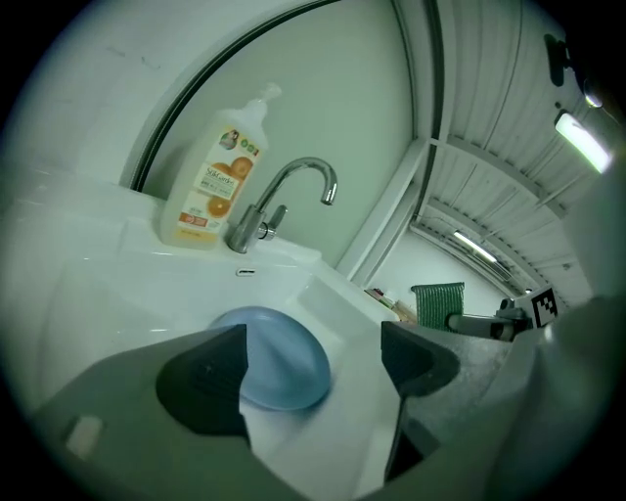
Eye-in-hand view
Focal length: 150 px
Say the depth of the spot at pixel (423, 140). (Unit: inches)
49.9
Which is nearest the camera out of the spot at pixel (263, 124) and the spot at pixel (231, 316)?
spot at pixel (231, 316)
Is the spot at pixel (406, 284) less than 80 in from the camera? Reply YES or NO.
NO
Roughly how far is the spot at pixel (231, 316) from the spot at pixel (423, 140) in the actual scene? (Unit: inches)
90.4
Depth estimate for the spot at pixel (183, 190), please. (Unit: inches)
6.0
